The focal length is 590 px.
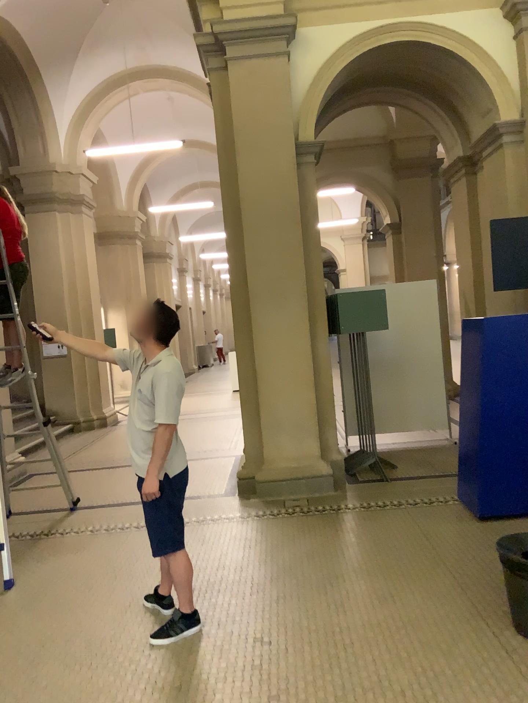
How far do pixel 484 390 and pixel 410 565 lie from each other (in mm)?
1389

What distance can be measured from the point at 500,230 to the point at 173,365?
279 cm

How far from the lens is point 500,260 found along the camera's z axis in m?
4.32

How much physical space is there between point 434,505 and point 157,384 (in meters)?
2.77

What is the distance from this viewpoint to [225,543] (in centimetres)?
417

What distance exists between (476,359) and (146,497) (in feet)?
8.66

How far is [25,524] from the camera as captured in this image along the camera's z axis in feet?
15.5

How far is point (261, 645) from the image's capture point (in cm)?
281

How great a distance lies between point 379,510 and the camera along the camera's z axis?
180 inches

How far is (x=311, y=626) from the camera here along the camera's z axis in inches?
116

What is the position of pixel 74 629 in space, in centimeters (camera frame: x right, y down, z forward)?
(-103, 150, 315)

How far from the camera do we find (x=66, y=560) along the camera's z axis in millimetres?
4125

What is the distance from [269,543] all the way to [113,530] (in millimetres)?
1361

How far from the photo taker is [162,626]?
2959 mm

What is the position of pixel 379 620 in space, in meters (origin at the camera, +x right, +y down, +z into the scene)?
(0.57, 1.36, 2.94)

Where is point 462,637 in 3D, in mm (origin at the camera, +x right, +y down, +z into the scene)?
(916, 1340, 2727)

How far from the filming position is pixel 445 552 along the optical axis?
3.71 metres
